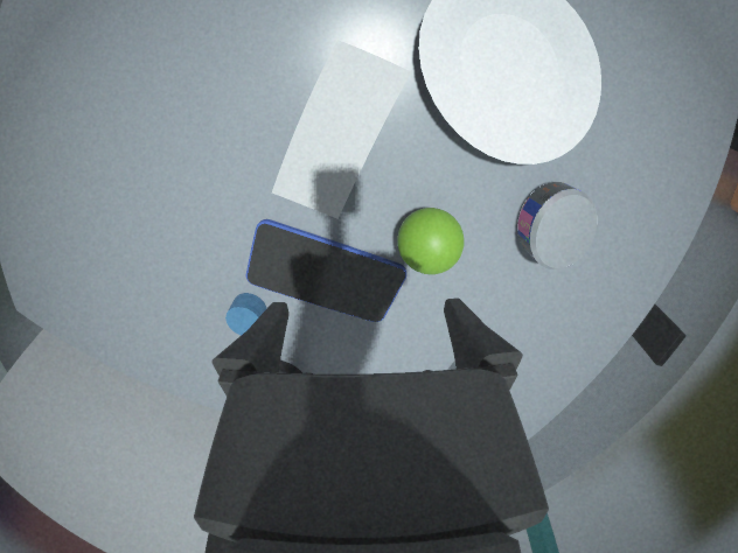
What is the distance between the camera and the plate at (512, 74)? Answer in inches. 7.6
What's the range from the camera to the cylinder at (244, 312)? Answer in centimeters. 28.3
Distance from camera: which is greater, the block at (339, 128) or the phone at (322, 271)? phone
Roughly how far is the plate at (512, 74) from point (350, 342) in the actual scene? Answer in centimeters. 32.4
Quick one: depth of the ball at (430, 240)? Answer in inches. 8.6
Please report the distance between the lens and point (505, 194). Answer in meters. 0.255
